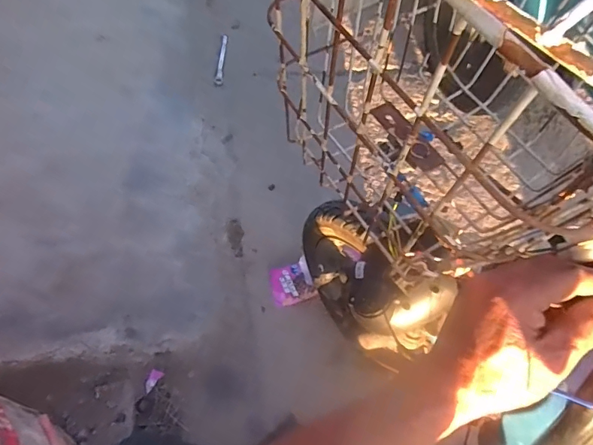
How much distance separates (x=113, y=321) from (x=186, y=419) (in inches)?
9.27

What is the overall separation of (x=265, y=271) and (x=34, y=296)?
456 millimetres

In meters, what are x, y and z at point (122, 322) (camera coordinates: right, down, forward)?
(-0.342, 0.195, 0.833)

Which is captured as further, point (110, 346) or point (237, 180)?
point (237, 180)

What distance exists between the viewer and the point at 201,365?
2.809ft

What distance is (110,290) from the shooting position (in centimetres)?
86.5

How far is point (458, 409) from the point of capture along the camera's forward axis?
277 millimetres

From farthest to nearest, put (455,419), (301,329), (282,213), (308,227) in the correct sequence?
(282,213) > (301,329) > (308,227) > (455,419)

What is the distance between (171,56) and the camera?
4.092 feet

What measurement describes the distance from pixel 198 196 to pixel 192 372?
0.411 meters

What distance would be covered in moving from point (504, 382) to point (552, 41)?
0.221 meters

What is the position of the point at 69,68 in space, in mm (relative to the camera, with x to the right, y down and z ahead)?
(-576, -390, 1066)

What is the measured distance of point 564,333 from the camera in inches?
10.58

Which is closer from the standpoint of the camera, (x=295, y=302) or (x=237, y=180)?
(x=295, y=302)

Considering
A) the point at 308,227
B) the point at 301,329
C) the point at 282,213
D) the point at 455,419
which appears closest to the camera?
the point at 455,419

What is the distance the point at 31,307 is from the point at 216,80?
0.783 m

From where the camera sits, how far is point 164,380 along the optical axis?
844 millimetres

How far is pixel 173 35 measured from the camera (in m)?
1.274

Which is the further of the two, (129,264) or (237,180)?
(237,180)

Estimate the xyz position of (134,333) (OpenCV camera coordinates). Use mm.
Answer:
(-316, 216, 830)

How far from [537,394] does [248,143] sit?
0.992 meters

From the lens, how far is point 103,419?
793mm

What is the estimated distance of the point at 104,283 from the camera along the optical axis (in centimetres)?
87.2
